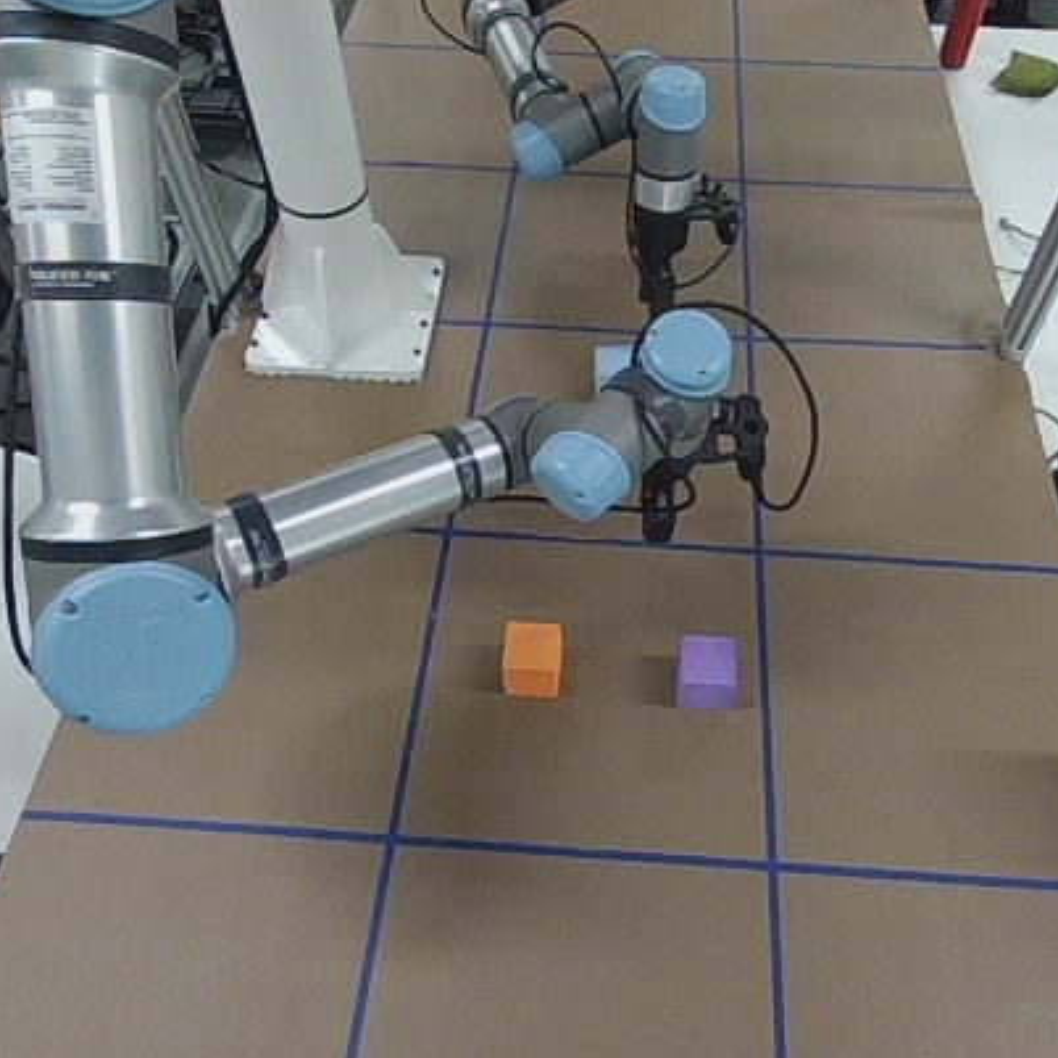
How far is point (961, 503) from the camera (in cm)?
127.9
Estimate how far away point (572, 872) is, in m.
0.999
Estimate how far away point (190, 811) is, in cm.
103.5
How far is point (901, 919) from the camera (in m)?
0.974
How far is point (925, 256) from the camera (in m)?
1.575
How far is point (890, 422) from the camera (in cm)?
136.4
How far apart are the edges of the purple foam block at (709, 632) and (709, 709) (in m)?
0.086
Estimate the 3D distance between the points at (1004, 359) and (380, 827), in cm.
108.6
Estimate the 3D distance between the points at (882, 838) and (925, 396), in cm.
67.2
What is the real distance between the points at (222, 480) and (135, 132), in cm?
76.6
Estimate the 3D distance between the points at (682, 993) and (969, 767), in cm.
40.3
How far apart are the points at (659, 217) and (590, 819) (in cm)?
73.6
